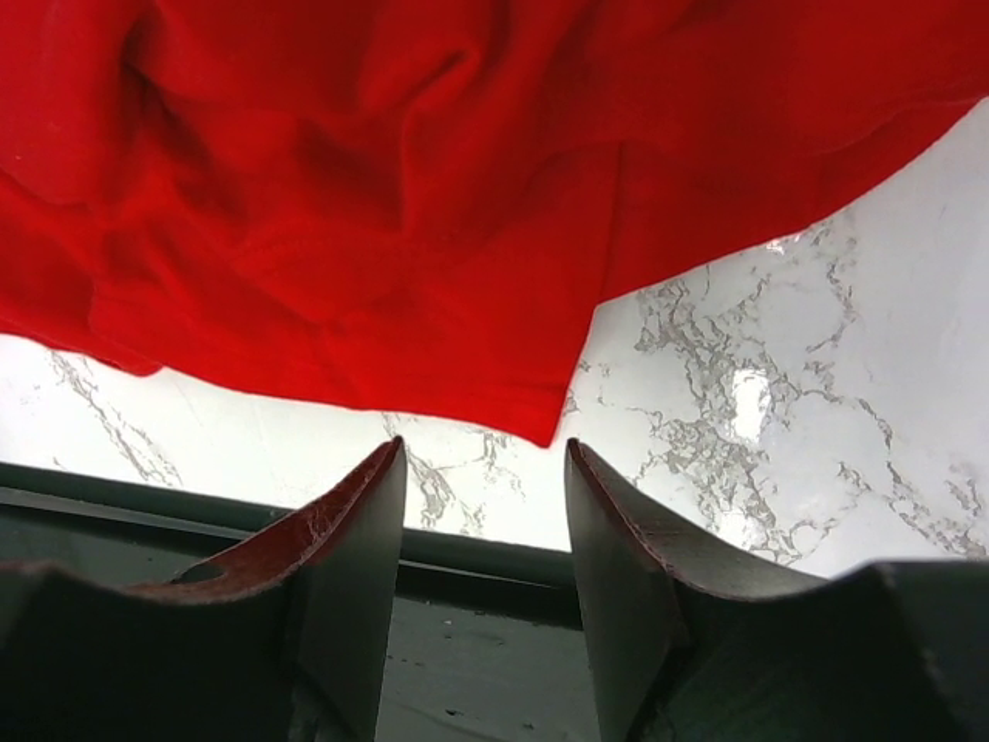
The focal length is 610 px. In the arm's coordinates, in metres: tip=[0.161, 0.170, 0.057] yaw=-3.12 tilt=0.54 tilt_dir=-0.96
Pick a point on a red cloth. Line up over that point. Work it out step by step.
Red cloth: at (379, 204)
Spot straight below the gripper: (529, 384)
Error right in the picture ≈ -0.030 m
Error up in the picture ≈ 0.058 m
Picture right, in the arm's axes = (cos(yaw), sin(yaw)) = (cos(-3.12), sin(-3.12)) = (-1.000, -0.022)
Picture up, in the arm's axes = (-sin(yaw), cos(yaw)) = (0.022, -1.000)
Move = error right × picture right + error up × picture up = -0.030 × (-1.000, -0.022) + 0.058 × (0.022, -1.000) = (0.031, -0.057) m
New position = tip + move = (0.161, 0.170) + (0.031, -0.057) = (0.192, 0.113) m
Length of the move = √(0.031² + (-0.057)²) = 0.065 m
Lined up to begin with (within 0.02 m)? 0.065 ≥ 0.02, so no
